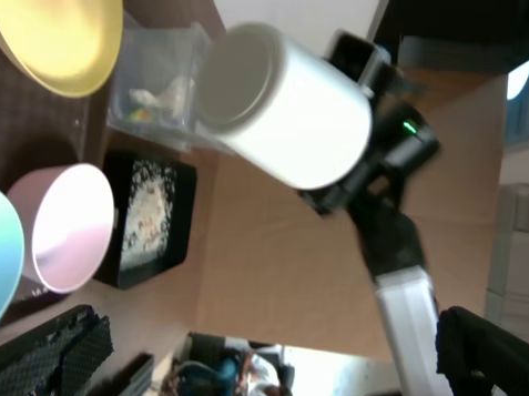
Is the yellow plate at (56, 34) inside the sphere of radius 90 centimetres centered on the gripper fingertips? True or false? true
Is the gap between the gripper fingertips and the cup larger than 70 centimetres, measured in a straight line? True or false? false
